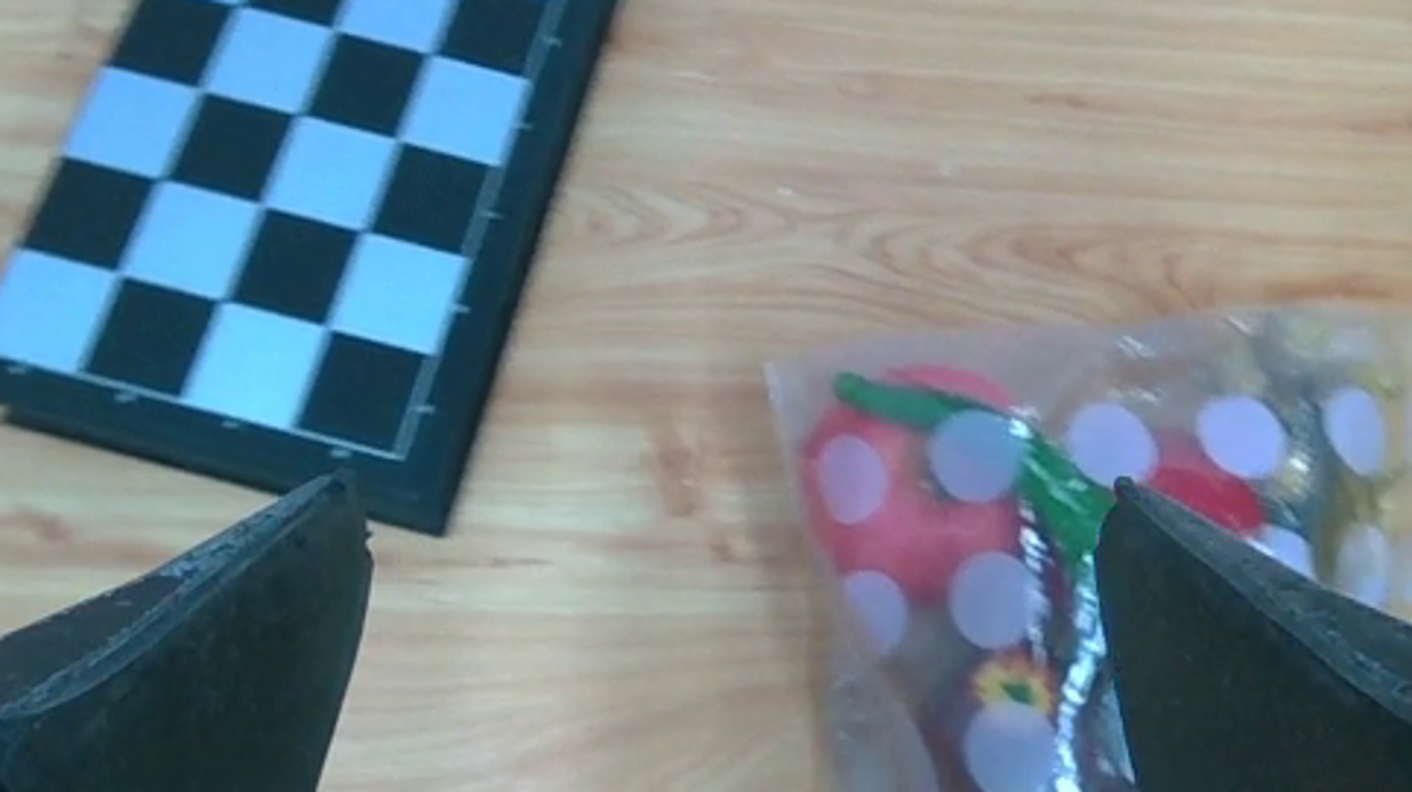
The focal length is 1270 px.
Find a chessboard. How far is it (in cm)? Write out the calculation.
Pixel: (244, 325)
Opposite edges: (125, 19), (562, 161)
Apparent size = sqrt((562 - 125)^2 + (161 - 19)^2) = 459 px
Real size: about 16.2 cm
Distance from the camera = focal length * real size / apparent size = 1270 * 16.2 / 459 = 44.8 cm
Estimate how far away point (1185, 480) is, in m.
0.356
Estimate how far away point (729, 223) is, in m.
0.477
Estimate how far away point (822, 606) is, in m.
0.432
